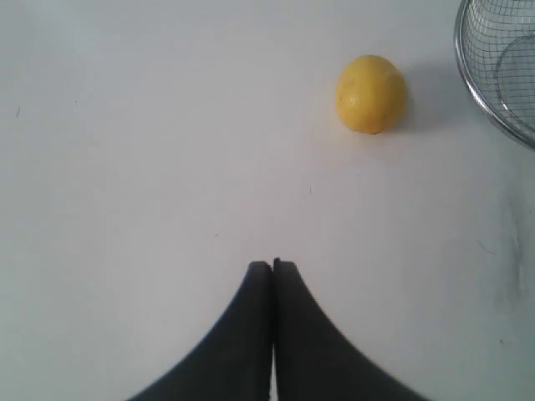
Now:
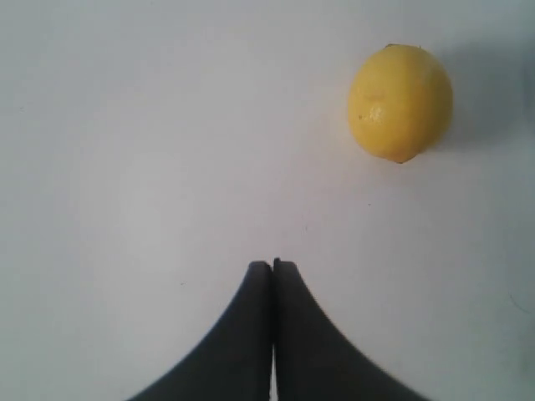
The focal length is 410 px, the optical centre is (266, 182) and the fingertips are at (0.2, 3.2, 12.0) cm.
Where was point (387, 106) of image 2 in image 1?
[358, 87]
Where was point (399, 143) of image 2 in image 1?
[370, 116]
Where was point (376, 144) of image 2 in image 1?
[353, 117]
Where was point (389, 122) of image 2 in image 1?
[361, 102]
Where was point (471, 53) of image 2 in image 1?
[423, 69]
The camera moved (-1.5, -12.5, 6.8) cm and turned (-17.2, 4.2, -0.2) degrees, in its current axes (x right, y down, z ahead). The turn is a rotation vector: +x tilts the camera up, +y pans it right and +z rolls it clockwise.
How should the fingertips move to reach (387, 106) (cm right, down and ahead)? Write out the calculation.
Match in image 1: (358, 87)
Lens distortion: small
Without the rotation = (358, 87) rotated by (17.2, -4.2, 0.2) degrees = (337, -54)
Shift in y = -54 − 106 = -160 px
Pixels from centre = -54 − 182 = -236 px
Depth = (focal length × move down − pixels from centre × move ahead) ÷ shift = (410 × (-12.5) − (-236) × 6.8) ÷ (-160) = (-5125 − (-1604.8)) ÷ (-160) = -3520.2 ÷ (-160) = 22.0 cm
Right of the camera = (x − centre x) × depth ÷ focal length = (387 − 266) × 22.0 ÷ 410 = 6.5 cm
Down from the camera = (y − centre y) × depth ÷ focal length = (106 − 182) × 22.0 ÷ 410 = -4.1 cm
From the fingertips = (right, down, depth) − fingertips = (6.5, -4.1, 22.0) − (0.2, 3.2, 12.0) = (6.3, -7.3, 10.0) cm
Between the fingers? no
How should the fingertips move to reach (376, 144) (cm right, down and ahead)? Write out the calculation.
Match in image 1: (353, 117)
Lens distortion: small
Without the rotation = (353, 117) rotated by (17.2, -4.2, 0.2) degrees = (329, -18)
Shift in y = -18 − 144 = -162 px
Pixels from centre = -18 − 182 = -200 px
Depth = (focal length × move down − pixels from centre × move ahead) ÷ shift = (410 × (-12.5) − (-200) × 6.8) ÷ (-162) = (-5125 − (-1360)) ÷ (-162) = -3765 ÷ (-162) = 23.2 cm
Right of the camera = (x − centre x) × depth ÷ focal length = (376 − 266) × 23.2 ÷ 410 = 6.2 cm
Down from the camera = (y − centre y) × depth ÷ focal length = (144 − 182) × 23.2 ÷ 410 = -2.2 cm
From the fingertips = (right, down, depth) − fingertips = (6.2, -2.2, 23.2) − (0.2, 3.2, 12.0) = (6.0, -5.4, 11.2) cm
Between the fingers? no
